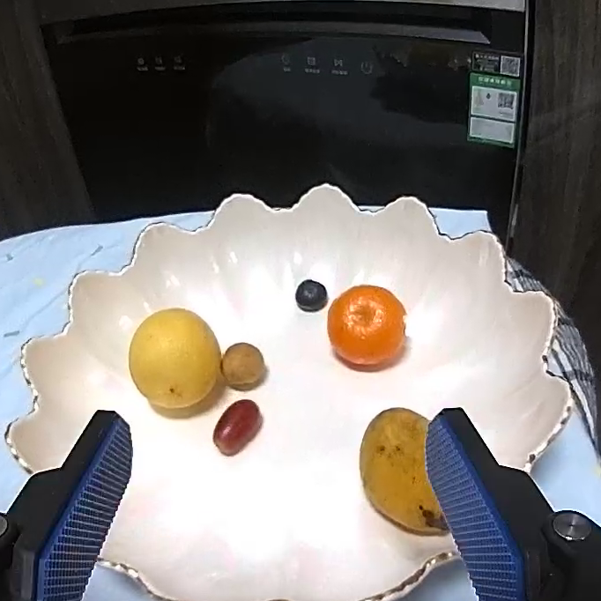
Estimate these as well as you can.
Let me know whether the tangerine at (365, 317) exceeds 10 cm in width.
no
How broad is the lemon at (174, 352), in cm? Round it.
The lemon at (174, 352): about 5 cm.
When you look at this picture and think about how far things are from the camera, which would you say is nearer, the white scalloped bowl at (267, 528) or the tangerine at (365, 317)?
Going with the white scalloped bowl.
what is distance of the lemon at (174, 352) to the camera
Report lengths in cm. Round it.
The camera is 29 cm from the lemon at (174, 352).
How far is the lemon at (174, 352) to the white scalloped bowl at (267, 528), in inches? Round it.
Somewhere around 4 in.
